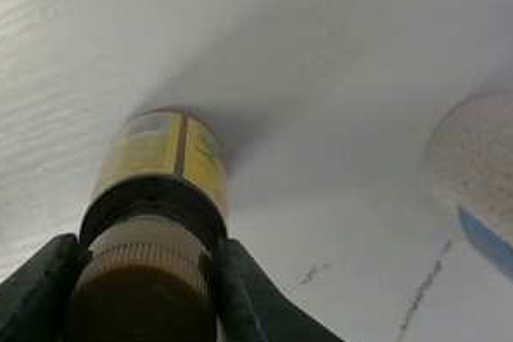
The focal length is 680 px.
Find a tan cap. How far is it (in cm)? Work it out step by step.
Location: (140, 316)
Edges: (78, 285), (214, 338)
Size in pixels = √((214 - 78)² + (338 - 285)²) = 146 px
True size ≈ 2.6 cm
Distance = focal length × true size / size in pixels = 680 × 2.6 / 146 = 12.1 cm
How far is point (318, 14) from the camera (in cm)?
25.5
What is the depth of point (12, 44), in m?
0.264
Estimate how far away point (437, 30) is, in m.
0.253
